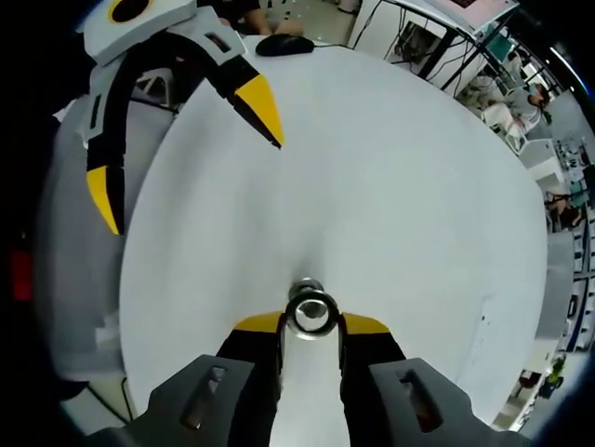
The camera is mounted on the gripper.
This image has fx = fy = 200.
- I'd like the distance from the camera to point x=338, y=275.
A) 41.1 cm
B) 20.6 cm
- B)
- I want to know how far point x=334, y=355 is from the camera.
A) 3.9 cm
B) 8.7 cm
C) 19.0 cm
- C)
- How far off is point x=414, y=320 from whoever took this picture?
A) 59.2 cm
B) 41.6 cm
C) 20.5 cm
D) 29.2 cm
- C)
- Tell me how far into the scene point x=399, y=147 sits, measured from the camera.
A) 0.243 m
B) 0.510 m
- A)
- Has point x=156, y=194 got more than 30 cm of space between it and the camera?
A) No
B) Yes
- A)
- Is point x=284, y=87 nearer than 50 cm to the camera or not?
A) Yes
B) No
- A)
